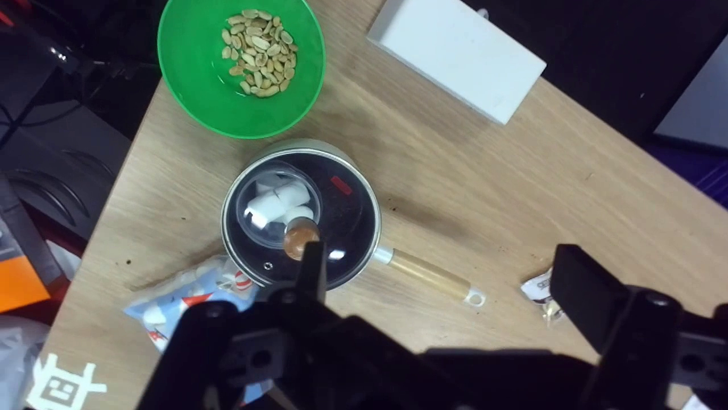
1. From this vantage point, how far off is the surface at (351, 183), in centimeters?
Maybe 42.7 centimeters.
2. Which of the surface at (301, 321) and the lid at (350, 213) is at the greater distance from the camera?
The lid at (350, 213) is deeper.
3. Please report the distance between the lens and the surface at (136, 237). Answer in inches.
About 19.6 inches.
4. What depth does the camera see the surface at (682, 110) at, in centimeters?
122.6 centimeters or so.
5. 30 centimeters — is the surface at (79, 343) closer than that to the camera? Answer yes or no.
no
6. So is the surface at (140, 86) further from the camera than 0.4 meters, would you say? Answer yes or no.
yes
